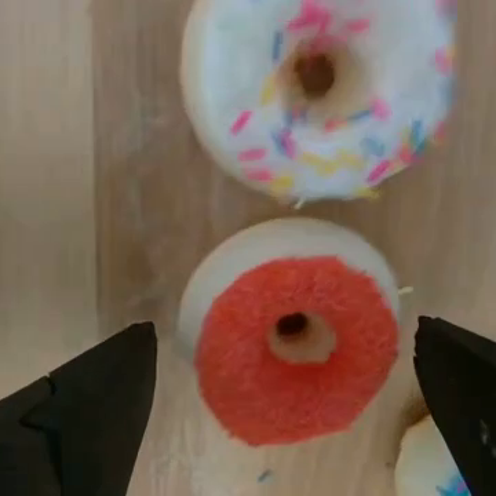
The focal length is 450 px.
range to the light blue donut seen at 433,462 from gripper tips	0.057 metres
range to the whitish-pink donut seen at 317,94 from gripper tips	0.055 metres
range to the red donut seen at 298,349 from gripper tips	0.012 metres
